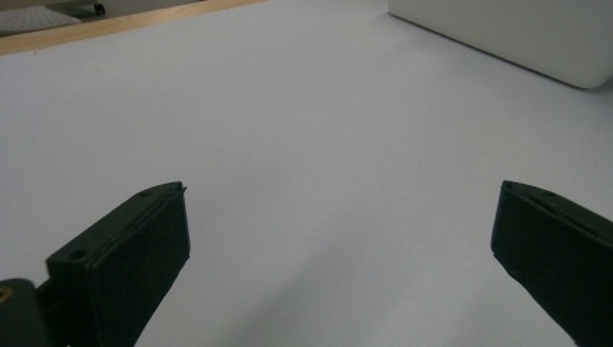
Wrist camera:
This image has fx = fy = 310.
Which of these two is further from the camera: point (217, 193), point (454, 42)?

point (454, 42)

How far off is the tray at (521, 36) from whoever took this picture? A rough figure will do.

approx. 13 in

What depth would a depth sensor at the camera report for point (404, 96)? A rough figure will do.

approx. 11 in

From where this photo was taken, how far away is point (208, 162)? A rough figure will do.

approx. 8 in

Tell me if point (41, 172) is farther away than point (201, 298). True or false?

true

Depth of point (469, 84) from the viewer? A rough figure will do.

approx. 12 in

